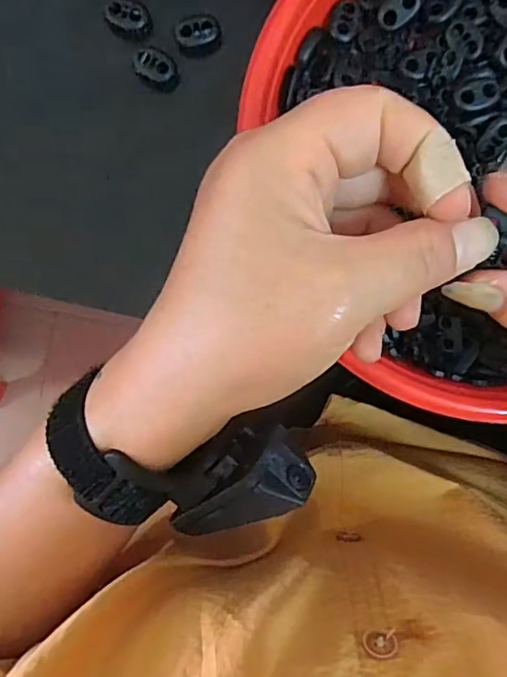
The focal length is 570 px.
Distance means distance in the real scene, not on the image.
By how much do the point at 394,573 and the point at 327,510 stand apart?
60 mm

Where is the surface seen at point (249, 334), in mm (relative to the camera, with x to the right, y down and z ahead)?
(-1, -1, 168)

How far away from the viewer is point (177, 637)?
8.36 inches

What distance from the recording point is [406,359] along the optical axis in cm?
26.9

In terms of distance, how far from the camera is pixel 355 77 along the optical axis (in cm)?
27.7

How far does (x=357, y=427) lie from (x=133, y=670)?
0.200 metres

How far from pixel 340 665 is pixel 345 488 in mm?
111

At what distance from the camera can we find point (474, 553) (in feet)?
0.858

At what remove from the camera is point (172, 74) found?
0.940ft

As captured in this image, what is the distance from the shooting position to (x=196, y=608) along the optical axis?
226 mm

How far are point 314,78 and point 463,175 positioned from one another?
0.129 metres

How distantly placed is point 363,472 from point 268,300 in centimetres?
17.3

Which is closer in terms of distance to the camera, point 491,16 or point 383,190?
point 383,190

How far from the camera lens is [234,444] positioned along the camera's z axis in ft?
0.765

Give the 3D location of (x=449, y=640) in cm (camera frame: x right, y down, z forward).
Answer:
(7.4, 11.4, 20.5)

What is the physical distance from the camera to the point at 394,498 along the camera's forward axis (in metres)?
0.300

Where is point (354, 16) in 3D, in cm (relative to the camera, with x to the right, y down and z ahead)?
(4.8, -15.2, 28.1)

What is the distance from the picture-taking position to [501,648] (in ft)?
0.653

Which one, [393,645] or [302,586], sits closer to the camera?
[393,645]

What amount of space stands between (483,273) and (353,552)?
5.71 inches

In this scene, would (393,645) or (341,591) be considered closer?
(393,645)

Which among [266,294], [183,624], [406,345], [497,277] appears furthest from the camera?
[406,345]

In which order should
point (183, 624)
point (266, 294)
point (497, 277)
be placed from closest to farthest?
point (266, 294) < point (497, 277) < point (183, 624)
